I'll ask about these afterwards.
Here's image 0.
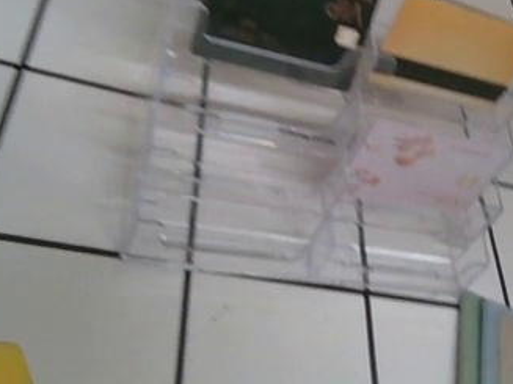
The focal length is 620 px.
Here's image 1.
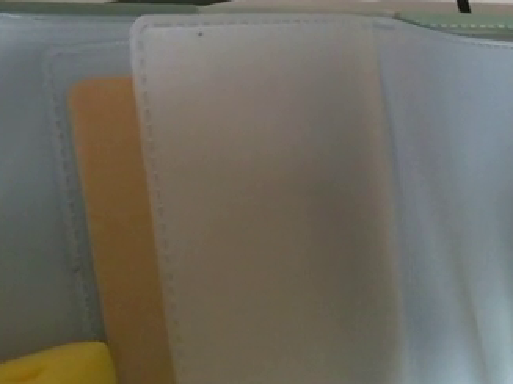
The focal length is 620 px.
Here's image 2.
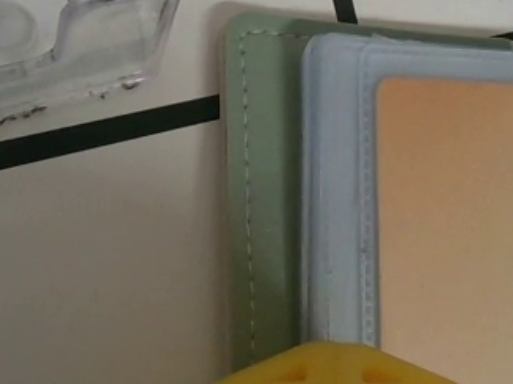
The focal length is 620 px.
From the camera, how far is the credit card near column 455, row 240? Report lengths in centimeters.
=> Approximately 10.5 centimeters.
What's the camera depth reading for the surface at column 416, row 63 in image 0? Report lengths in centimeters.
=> Roughly 32.5 centimeters from the viewpoint.
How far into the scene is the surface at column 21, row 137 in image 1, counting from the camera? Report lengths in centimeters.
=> Close to 9.7 centimeters.
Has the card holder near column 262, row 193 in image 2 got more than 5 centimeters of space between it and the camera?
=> yes
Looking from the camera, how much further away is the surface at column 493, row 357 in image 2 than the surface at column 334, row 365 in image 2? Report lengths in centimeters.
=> The surface at column 493, row 357 in image 2 is 2.3 centimeters farther back.
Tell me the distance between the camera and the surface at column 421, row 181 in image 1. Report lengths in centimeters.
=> Approximately 12.0 centimeters.
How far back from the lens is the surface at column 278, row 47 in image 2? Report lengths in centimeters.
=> Estimated at 10.2 centimeters.
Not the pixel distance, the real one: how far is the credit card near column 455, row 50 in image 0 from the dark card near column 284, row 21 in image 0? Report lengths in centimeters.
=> Estimated: 9.9 centimeters.
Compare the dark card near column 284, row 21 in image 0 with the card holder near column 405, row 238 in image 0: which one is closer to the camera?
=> I'd say the dark card.
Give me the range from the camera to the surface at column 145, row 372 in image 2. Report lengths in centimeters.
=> Approximately 9.8 centimeters.
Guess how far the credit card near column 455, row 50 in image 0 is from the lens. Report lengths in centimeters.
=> It's roughly 32.3 centimeters from the lens.
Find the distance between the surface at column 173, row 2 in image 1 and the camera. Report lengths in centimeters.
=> Close to 11.3 centimeters.
